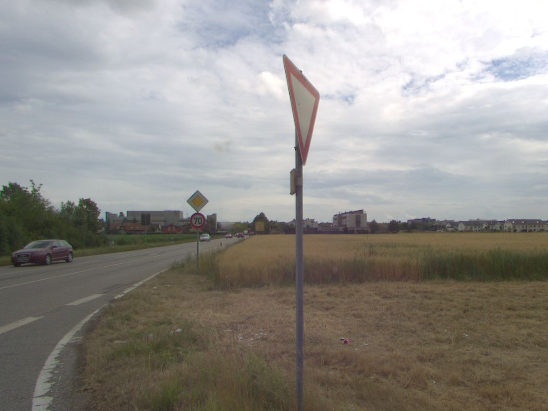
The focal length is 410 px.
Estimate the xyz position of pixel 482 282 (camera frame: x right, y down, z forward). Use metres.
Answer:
(6.80, 2.41, 12.60)

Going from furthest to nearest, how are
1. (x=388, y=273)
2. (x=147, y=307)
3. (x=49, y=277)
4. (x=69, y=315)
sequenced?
1. (x=49, y=277)
2. (x=388, y=273)
3. (x=147, y=307)
4. (x=69, y=315)

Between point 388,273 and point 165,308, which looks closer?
point 165,308

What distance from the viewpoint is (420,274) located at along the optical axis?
505 inches

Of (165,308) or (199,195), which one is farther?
(199,195)

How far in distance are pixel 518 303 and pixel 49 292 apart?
39.1 feet

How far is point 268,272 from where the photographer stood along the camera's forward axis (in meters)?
12.4

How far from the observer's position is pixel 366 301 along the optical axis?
9.20 m

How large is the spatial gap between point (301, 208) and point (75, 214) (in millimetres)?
58351

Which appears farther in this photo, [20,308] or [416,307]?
[20,308]

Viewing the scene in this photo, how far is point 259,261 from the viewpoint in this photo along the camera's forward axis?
14.5 metres

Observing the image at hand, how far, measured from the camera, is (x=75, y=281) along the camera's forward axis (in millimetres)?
14530

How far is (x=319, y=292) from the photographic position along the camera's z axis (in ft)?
34.7

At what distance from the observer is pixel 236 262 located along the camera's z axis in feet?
47.3

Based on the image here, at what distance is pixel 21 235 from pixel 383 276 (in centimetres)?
3880

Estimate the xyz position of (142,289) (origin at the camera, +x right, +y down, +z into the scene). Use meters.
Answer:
(-3.35, 2.08, 10.93)

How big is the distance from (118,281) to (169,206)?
3300 millimetres

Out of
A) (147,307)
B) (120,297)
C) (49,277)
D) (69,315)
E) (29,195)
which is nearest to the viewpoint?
(69,315)

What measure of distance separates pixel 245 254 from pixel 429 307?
1043 centimetres

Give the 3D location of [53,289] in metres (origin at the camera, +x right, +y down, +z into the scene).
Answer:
(-6.12, 2.30, 12.21)

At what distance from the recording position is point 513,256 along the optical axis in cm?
1406

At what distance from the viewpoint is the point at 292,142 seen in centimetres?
331

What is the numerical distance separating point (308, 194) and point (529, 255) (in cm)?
1363
